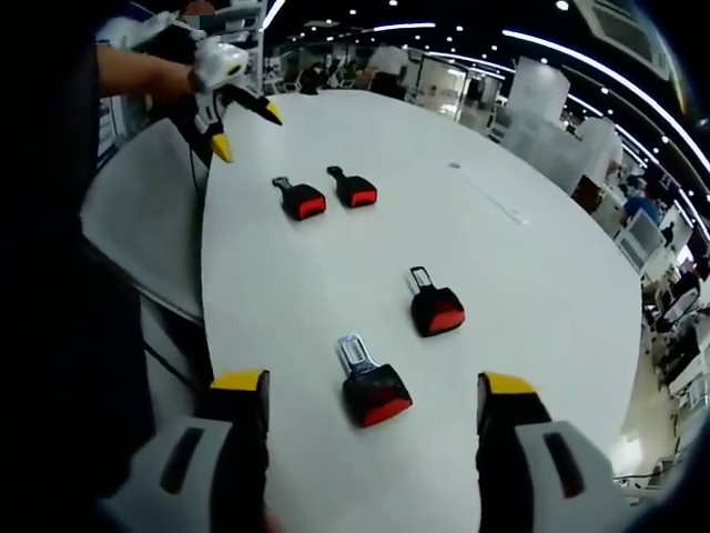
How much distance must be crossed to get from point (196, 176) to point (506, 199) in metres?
0.748

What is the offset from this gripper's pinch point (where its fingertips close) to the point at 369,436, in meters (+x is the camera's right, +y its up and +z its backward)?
(0.002, -0.087, -0.047)

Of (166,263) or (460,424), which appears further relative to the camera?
(166,263)

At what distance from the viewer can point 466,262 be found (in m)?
0.324

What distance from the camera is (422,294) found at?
0.828 ft

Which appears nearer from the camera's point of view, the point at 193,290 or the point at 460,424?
the point at 460,424

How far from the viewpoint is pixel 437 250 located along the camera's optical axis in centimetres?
33.2

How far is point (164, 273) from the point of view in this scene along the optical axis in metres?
0.219

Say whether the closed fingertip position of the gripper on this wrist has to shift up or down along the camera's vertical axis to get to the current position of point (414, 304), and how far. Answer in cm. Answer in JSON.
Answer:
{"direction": "up", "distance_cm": 2.5}

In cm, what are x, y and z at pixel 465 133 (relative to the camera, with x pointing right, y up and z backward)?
(47.5, 63.9, -88.1)

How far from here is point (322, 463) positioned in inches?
5.96

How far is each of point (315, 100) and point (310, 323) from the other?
1.313 m

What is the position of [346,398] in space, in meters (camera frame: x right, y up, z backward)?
(-0.015, -0.116, -0.193)

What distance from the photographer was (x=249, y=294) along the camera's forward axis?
25.3 cm

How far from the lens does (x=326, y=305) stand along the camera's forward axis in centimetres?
25.6

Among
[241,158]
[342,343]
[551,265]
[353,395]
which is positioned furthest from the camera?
[241,158]

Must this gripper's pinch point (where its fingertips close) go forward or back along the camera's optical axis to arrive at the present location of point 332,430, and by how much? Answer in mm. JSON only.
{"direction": "forward", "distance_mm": 48}

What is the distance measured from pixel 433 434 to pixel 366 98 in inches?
63.69

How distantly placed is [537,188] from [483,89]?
16.675 ft

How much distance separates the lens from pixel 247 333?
223 mm

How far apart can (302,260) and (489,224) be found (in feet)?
1.134

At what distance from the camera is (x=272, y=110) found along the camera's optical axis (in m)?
0.271

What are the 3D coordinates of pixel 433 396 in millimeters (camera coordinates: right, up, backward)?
(69, -124, -201)

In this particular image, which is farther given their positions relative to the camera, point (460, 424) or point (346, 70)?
point (346, 70)

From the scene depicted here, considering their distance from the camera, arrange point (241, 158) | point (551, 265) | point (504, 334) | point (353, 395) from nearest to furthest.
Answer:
point (353, 395), point (504, 334), point (551, 265), point (241, 158)

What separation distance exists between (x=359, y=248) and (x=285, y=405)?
21.7 cm

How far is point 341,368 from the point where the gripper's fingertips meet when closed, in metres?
0.097
